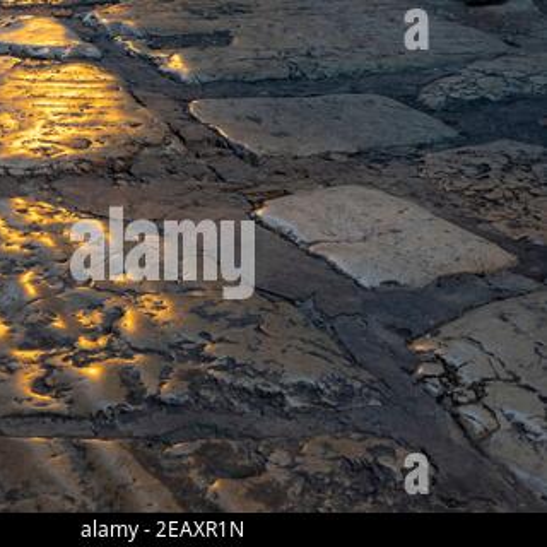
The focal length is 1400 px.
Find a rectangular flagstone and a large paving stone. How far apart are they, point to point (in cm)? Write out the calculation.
Rectangular flagstone: pixel (320, 122), depth: about 252.6 cm
Large paving stone: pixel (19, 115), depth: about 247.1 cm
Gap across the image: about 53.5 cm
Depth gap = 252.6 - 247.1 = 5.5 cm
Distance = sqrt(gap across the image^2 + depth gap^2) = sqrt(53.5^2 + 5.5^2) = 53.8 cm
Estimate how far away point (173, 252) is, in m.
2.07
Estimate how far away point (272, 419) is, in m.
1.77
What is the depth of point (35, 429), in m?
1.75
